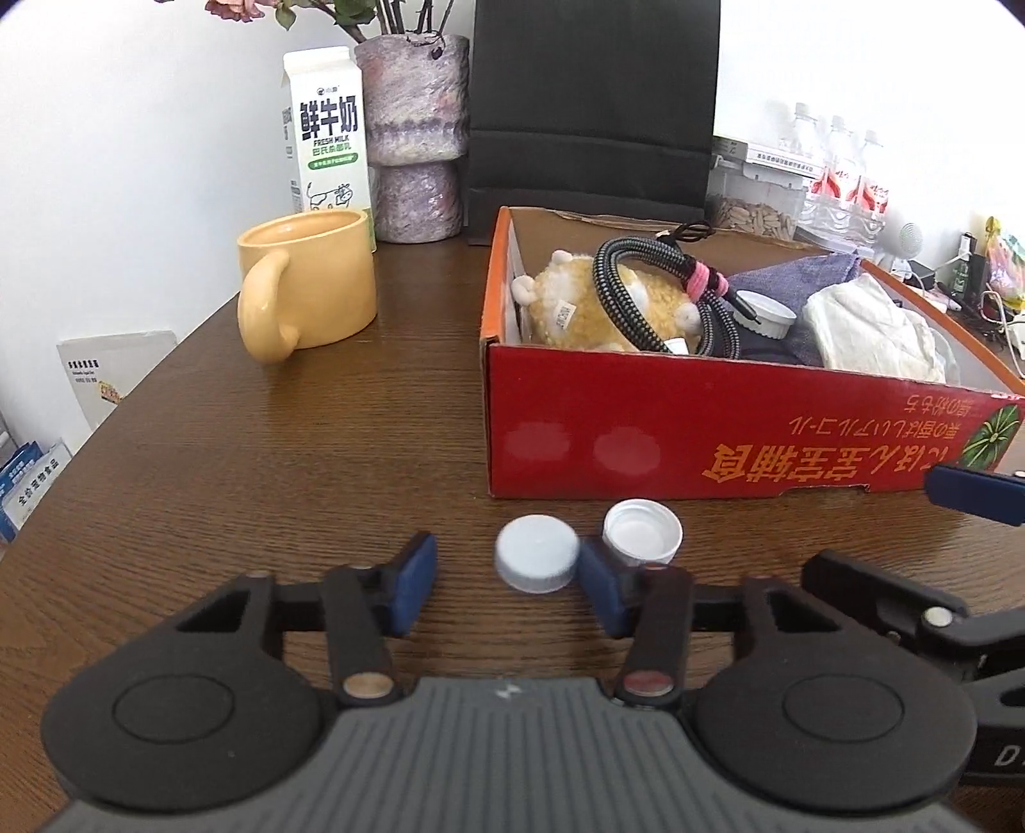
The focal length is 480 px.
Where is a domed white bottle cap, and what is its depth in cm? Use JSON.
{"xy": [535, 548], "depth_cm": 15.9}
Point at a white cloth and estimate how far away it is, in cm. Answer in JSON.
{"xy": [863, 334], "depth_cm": 20.8}
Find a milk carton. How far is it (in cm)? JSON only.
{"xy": [325, 134], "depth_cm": 37.0}
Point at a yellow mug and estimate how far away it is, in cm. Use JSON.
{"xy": [307, 267], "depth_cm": 26.3}
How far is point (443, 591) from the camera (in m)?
0.158
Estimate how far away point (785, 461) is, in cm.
17.6
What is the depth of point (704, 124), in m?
0.389
